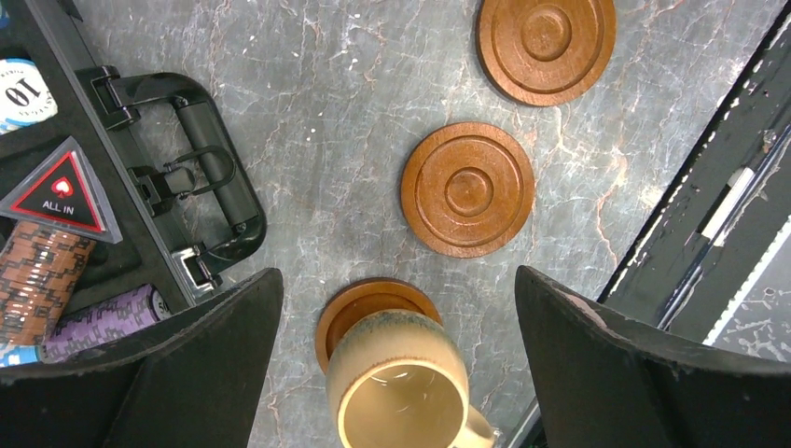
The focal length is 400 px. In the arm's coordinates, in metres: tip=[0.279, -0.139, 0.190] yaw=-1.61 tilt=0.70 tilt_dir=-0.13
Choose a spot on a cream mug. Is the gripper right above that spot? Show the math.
Cream mug: at (402, 408)
Going straight down, the gripper lands at: (381, 207)
Offset right in the image ≈ 0.013 m
Offset up in the image ≈ -0.152 m
Image right, in the arm's axes = (cos(yaw), sin(yaw)) = (cos(-1.61), sin(-1.61)) = (-0.039, -0.999)
Image up, in the arm's axes = (-sin(yaw), cos(yaw)) = (0.999, -0.039)
Move = offset right × image right + offset up × image up = 0.013 × (-0.039, -0.999) + (-0.152) × (0.999, -0.039) = (-0.152, -0.007) m
Goal = tip + move = (0.279, -0.139) + (-0.152, -0.007) = (0.127, -0.146) m
Length of the move = √((-0.152)² + (-0.007)²) = 0.152 m
Lined up (within 0.02 m)? 0.152 ≥ 0.02, so no
